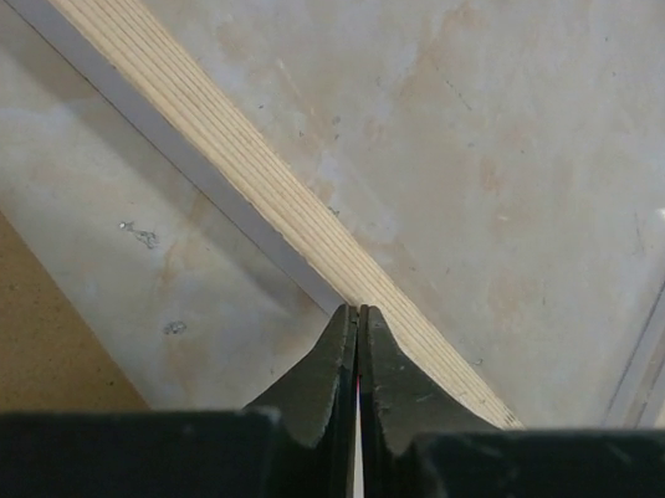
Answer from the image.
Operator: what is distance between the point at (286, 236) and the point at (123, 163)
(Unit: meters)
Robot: Close to 0.045 m.
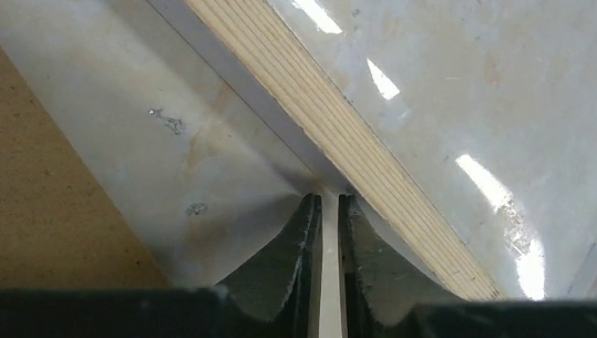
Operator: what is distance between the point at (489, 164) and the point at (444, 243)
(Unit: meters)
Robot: Close to 0.050 m.
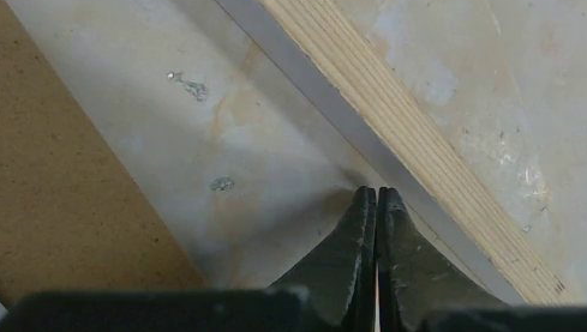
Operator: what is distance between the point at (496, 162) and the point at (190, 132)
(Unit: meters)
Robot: Close to 0.108 m.
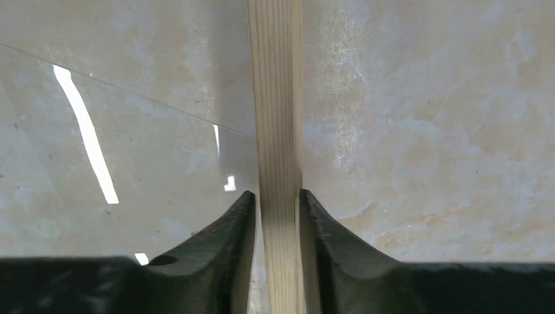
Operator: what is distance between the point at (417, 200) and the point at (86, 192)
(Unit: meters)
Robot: Close to 0.166 m.
